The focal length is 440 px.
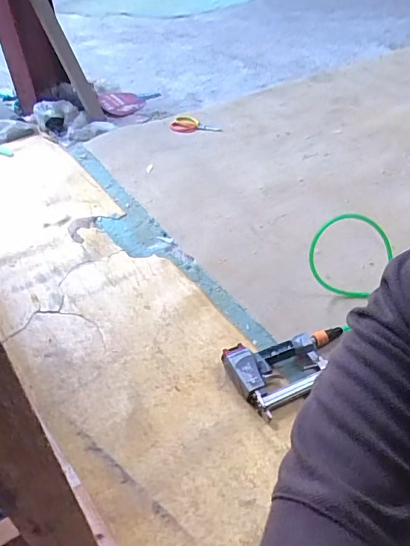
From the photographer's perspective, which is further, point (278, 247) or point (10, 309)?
point (278, 247)

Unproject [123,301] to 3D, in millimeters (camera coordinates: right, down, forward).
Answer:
(-180, 62, 962)

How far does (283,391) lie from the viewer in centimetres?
76.2

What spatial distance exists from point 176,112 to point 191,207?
0.60 meters

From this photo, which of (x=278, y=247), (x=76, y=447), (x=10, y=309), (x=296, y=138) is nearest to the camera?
(x=76, y=447)

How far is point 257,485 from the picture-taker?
0.67m

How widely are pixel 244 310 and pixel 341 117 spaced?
3.074 feet

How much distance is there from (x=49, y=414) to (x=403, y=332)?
66.4 cm

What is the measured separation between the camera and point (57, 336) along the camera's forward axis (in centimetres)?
88.8

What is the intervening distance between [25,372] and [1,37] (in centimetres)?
130.2

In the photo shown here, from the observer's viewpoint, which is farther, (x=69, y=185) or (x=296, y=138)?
(x=296, y=138)

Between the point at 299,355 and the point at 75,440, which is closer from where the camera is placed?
the point at 75,440

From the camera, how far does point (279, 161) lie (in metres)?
1.32

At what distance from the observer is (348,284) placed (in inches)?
38.16

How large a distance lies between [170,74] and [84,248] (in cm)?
106.1

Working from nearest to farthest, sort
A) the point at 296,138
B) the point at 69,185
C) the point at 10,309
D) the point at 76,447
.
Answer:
1. the point at 76,447
2. the point at 10,309
3. the point at 69,185
4. the point at 296,138

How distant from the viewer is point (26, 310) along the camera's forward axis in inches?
37.04

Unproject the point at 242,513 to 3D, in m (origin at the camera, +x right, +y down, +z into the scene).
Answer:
(0.054, 0.353, 0.641)

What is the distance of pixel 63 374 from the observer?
32.31 inches

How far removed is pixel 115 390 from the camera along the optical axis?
0.80 metres

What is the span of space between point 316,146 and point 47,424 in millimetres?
1100

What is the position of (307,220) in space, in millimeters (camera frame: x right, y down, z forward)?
(264, -136, 1129)

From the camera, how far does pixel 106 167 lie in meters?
1.35
